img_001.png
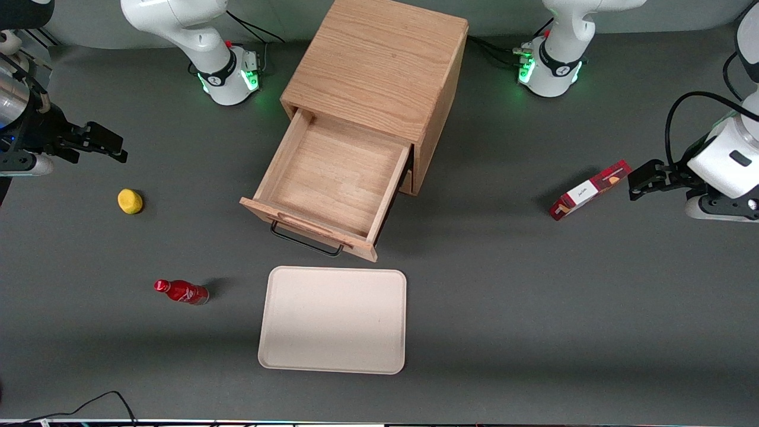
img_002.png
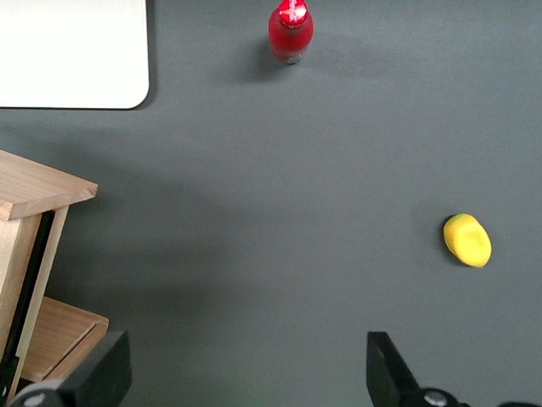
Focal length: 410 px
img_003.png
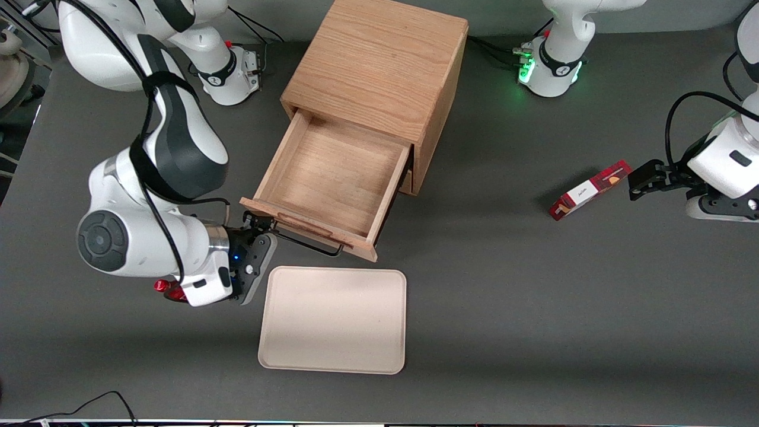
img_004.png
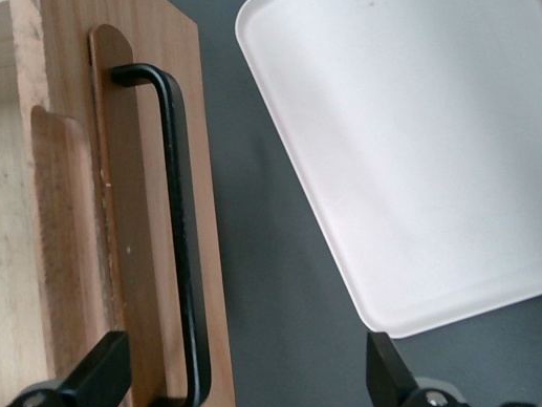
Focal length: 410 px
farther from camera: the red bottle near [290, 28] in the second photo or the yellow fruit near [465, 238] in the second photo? The yellow fruit.
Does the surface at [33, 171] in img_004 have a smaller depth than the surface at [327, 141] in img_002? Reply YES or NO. YES.
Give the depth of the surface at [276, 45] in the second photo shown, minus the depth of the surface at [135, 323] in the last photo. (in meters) 0.307 m.
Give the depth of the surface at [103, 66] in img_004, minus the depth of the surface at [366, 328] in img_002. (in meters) -0.481 m.
